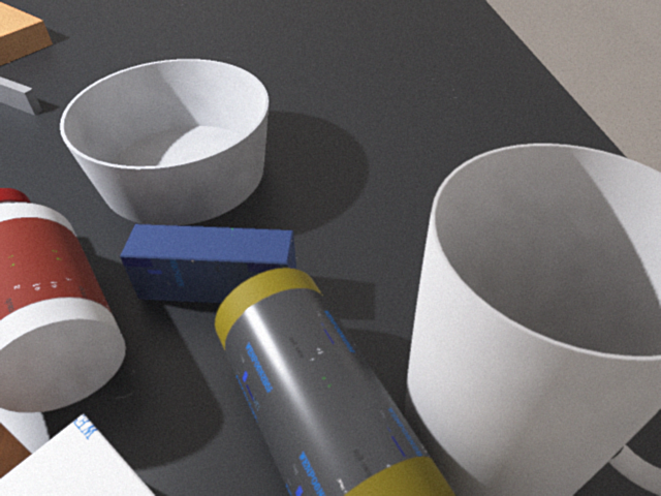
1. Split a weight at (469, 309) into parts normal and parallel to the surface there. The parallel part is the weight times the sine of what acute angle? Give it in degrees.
90
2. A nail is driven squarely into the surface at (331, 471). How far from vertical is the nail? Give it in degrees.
29
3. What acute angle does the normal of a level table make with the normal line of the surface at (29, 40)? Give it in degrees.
90
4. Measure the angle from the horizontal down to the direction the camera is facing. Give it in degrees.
46
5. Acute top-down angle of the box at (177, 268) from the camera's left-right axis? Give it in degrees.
4
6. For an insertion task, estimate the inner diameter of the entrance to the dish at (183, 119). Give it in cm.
13.8
